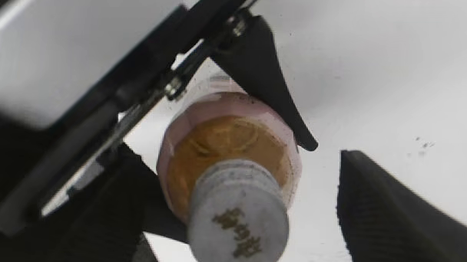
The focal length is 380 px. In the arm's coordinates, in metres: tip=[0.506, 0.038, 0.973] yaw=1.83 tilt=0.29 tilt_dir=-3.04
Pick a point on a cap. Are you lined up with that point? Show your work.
Cap: pixel (238, 221)
Spot straight below the gripper: (244, 181)
Gap right in the picture ≈ -0.003 m
Gap up in the picture ≈ -0.006 m
Picture right, in the arm's axes = (cos(yaw), sin(yaw)) = (cos(1.83), sin(1.83)) = (-0.256, 0.967)
Picture up, in the arm's axes = (-sin(yaw), cos(yaw)) = (-0.967, -0.256)
Move = gap right × picture right + gap up × picture up = -0.003 × (-0.256, 0.967) + (-0.006) × (-0.967, -0.256) = (0.007, -0.001) m
Goal = tip + move = (0.506, 0.038) + (0.007, -0.001) = (0.513, 0.037) m
Distance to move = √(0.007² + (-0.001)²) = 0.007 m
Lined up (within 0.02 m)? 0.007 < 0.02, so yes
